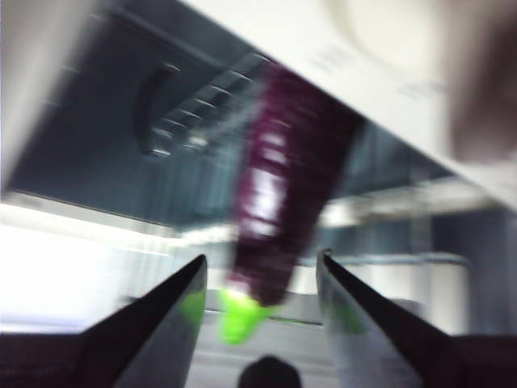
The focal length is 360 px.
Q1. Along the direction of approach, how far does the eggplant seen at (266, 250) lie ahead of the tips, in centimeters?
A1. About 0.7 centimeters

